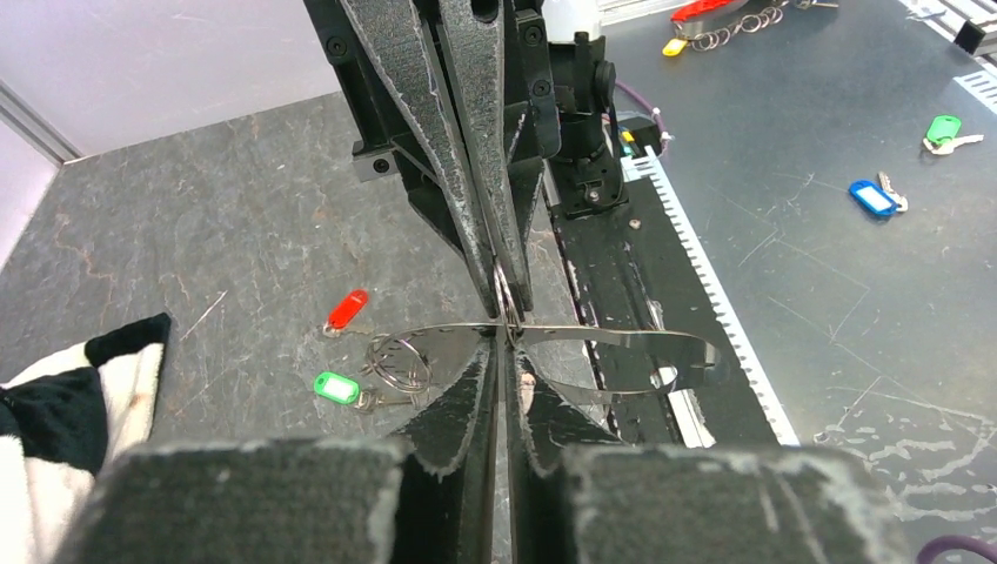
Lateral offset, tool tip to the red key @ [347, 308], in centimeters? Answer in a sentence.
Compared with the fingertips, the red key @ [347, 308] sits off to the side by 15.8cm to the left.
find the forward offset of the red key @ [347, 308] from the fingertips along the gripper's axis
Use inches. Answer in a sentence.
For the fingertips to be even with the red key @ [347, 308], the arm must advance 9.0in.
